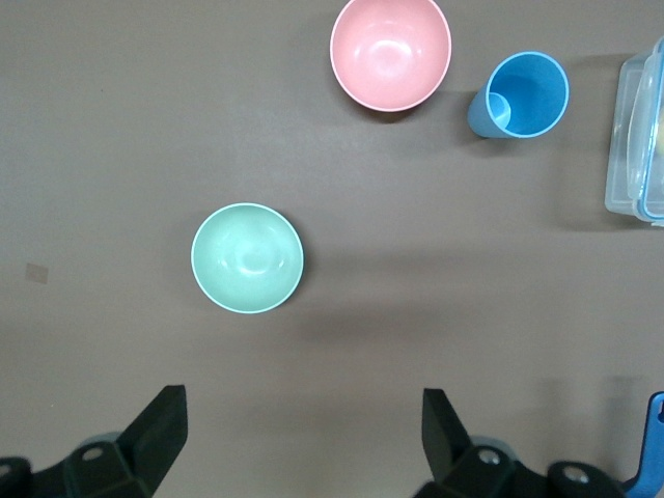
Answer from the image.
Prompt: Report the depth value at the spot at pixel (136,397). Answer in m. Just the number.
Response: 0.57

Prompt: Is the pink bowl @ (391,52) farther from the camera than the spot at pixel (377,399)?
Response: No

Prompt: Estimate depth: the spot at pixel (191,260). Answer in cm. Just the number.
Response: 54

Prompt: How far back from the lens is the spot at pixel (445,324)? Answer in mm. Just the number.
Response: 545

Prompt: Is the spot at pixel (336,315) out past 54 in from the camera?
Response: No

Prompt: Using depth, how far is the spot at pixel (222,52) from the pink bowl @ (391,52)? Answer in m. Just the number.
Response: 0.21

